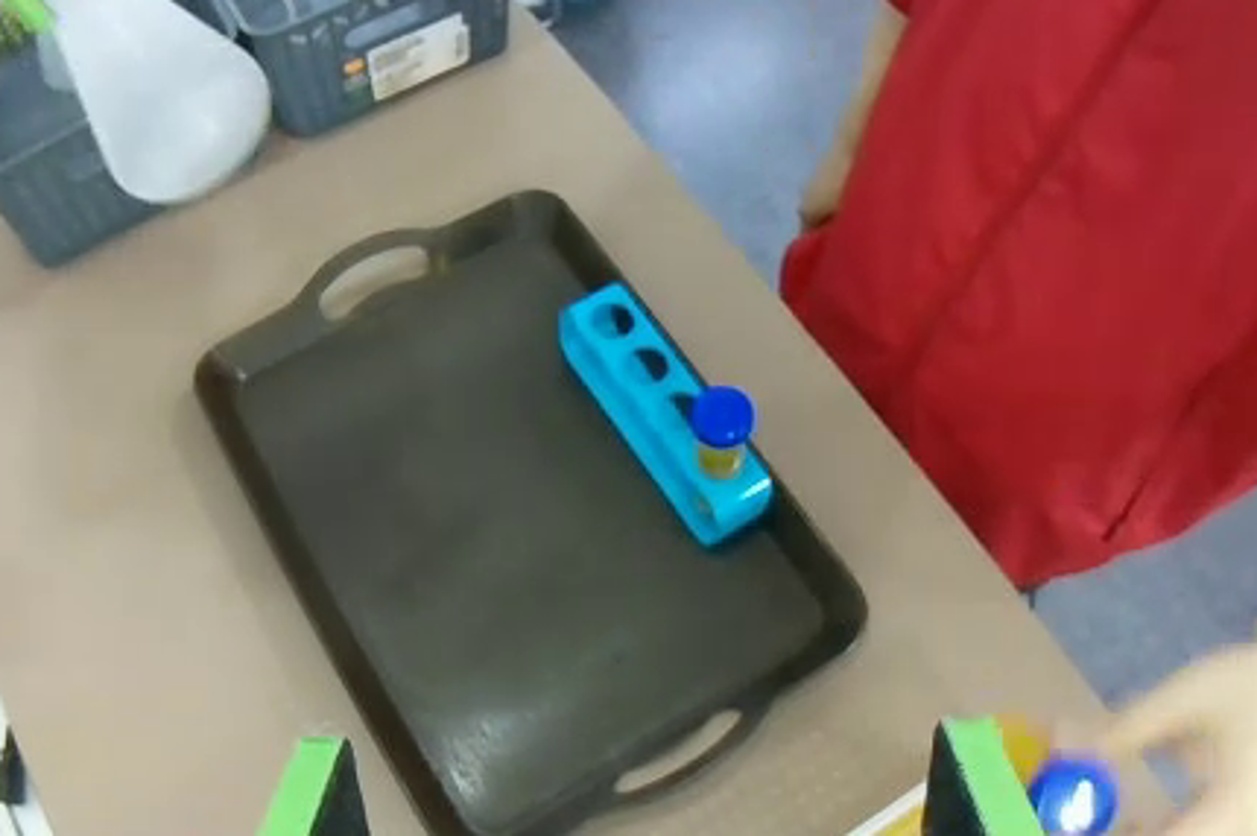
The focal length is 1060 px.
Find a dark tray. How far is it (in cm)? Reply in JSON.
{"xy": [527, 629], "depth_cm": 62.5}
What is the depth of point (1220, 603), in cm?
159.3
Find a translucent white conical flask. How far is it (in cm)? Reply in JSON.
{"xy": [176, 97], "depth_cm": 40.2}
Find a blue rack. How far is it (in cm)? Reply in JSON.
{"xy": [618, 352], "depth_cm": 64.4}
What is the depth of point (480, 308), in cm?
72.2
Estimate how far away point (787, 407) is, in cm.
69.6
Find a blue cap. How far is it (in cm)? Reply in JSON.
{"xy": [723, 416], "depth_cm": 56.1}
